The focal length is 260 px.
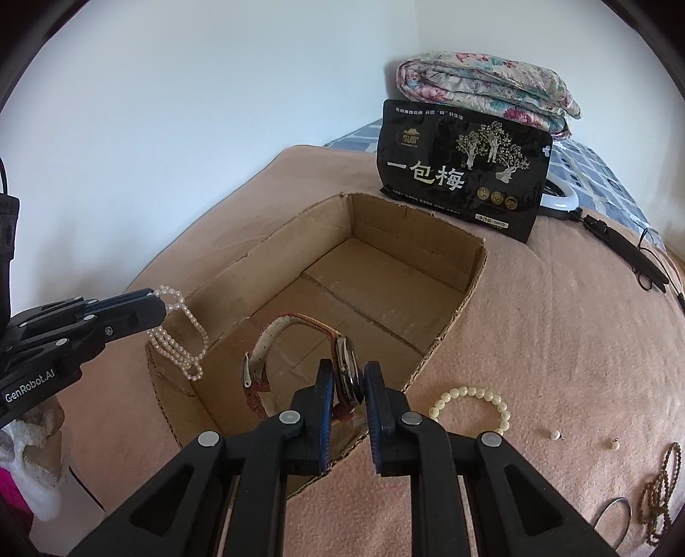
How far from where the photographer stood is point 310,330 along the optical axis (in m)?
0.233

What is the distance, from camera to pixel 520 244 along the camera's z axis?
28.5cm

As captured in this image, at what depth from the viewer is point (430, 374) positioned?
196mm

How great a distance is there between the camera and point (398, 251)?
0.893 ft

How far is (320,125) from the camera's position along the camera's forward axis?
0.615m

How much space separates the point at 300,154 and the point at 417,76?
691mm

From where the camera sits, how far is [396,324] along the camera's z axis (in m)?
0.226

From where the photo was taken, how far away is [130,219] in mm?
308

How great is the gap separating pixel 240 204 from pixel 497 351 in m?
0.440

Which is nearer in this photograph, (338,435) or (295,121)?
(338,435)

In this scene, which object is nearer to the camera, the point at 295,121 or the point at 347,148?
the point at 295,121

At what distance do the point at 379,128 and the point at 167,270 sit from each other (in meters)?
0.757

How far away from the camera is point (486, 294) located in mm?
240

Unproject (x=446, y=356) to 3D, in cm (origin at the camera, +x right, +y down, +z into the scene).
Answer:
(8.5, 4.9, 20.4)

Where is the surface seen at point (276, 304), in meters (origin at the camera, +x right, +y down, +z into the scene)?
(-0.067, 0.007, 0.259)

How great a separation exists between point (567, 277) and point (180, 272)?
51.8cm

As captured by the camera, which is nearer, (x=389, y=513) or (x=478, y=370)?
(x=389, y=513)

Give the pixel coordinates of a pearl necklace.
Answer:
(180, 343)

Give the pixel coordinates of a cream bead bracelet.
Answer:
[471, 407]

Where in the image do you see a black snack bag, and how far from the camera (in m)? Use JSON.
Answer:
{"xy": [463, 167], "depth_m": 0.286}

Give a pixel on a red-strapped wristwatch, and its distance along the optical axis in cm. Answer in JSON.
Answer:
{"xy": [345, 369], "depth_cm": 10.9}

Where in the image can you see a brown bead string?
[662,493]

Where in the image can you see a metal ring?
[612, 510]
